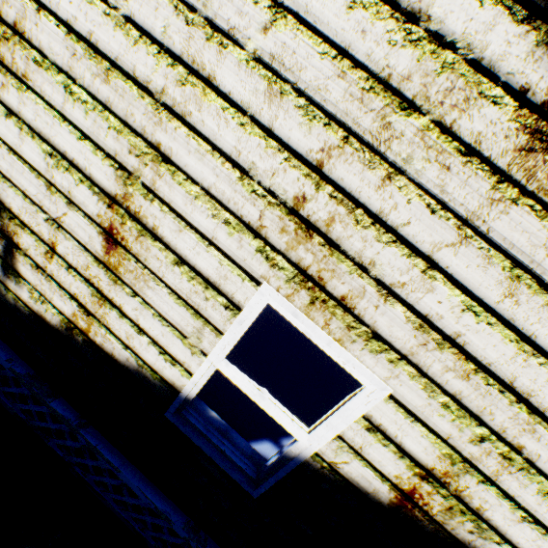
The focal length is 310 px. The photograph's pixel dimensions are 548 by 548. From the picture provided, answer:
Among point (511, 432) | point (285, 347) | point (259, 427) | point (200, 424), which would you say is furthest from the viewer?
point (285, 347)

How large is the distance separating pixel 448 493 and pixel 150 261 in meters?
2.52

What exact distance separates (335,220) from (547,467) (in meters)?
1.82

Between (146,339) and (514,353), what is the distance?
2453 mm

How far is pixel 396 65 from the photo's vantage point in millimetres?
1459

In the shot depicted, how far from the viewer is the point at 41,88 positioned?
220 centimetres

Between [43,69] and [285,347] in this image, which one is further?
[285,347]

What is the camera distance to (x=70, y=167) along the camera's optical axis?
7.51ft

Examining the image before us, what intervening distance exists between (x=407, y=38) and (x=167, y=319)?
2.19 metres

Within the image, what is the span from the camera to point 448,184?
1.50m

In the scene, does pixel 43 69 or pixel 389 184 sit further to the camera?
pixel 43 69

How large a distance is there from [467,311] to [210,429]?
2.27 m

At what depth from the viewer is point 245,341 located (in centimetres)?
554

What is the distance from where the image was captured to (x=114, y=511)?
11.3ft

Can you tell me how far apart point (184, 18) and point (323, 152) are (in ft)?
3.46

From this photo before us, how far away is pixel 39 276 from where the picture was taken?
273 centimetres

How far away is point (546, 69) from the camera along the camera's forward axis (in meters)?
1.28

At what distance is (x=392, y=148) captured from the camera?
1545mm

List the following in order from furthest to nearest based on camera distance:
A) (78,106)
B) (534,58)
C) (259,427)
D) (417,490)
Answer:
(259,427)
(78,106)
(417,490)
(534,58)

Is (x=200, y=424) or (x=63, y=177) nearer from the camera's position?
(x=63, y=177)

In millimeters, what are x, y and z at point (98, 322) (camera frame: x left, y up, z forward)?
(1477, -417, 2616)

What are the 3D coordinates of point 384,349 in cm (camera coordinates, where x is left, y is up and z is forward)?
(-66, -45, 181)

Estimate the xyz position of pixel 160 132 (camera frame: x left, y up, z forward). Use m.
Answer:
(0.70, 0.87, 1.97)
